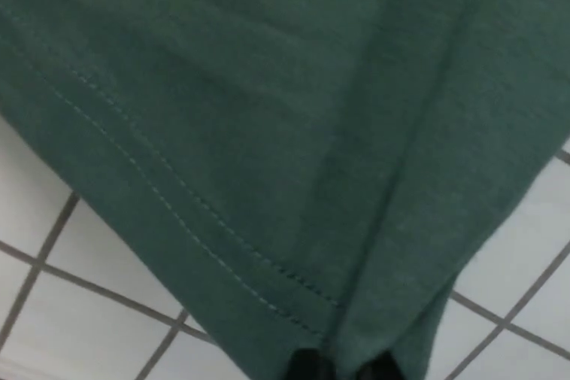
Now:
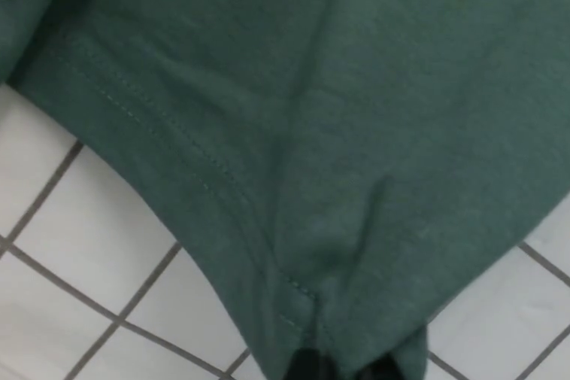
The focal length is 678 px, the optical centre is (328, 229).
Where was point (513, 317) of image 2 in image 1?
[515, 218]
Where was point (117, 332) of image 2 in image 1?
[40, 278]
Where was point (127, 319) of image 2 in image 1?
[47, 262]
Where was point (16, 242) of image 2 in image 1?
out of view
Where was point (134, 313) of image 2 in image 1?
[53, 254]
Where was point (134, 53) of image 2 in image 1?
out of view
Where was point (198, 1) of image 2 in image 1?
out of view
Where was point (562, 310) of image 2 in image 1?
out of view
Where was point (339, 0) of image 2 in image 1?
out of view
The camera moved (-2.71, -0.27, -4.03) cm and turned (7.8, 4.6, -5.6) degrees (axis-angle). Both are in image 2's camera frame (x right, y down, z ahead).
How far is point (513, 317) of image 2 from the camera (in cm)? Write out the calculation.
Same point in image 1: (515, 218)
Lens distortion: small
Without the rotation = (515, 218) rotated by (-7.8, -4.6, 5.6) degrees = (455, 325)
Parallax in x = 455 - 513 = -58 px
Pixels from centre = 455 - 328 = 127 px
Depth = (focal length * move right - pixels from centre * move ahead) / parallax = (678 * (-2.71) - 127 * (-4.03)) / (-58) = (-1837.38 - (-511.81)) / (-58) = -1325.57 / (-58) = 22.9 cm
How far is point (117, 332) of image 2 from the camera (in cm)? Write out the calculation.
Same point in image 1: (40, 278)
Lens distortion: small
Without the rotation = (40, 278) rotated by (-7.8, -4.6, 5.6) degrees = (-41, 343)
Parallax in x = -41 - 117 = -158 px
Pixels from centre = -41 - 328 = -369 px
Depth = (focal length * move right - pixels from centre * move ahead) / parallax = (678 * (-2.71) - (-369) * (-4.03)) / (-158) = (-1837.38 - 1487.07) / (-158) = -3324.45 / (-158) = 21.0 cm
